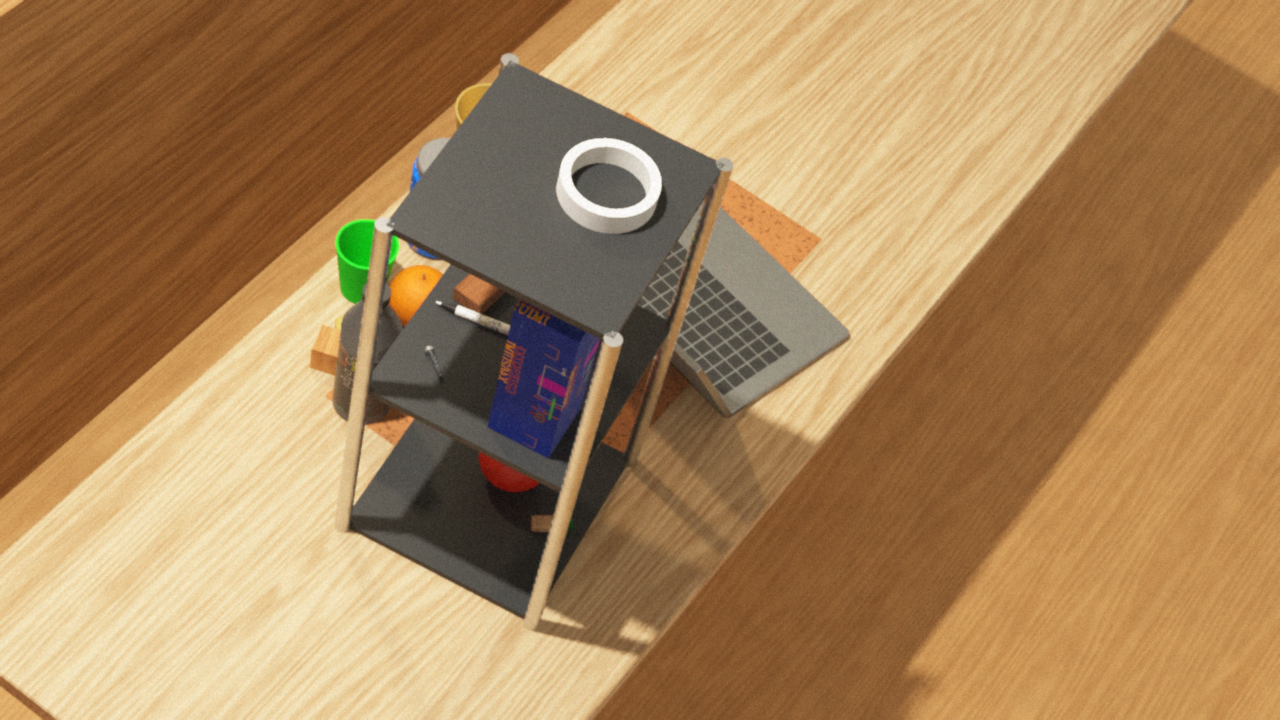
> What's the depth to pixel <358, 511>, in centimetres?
244 cm
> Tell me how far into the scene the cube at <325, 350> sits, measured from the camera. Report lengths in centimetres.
252 cm
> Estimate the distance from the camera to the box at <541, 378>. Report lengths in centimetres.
212 cm
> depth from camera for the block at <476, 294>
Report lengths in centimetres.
229 cm
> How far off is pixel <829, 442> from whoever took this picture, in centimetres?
338 cm
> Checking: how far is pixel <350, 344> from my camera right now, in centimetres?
240 cm
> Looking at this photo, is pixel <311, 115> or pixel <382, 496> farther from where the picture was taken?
Pixel <311, 115>
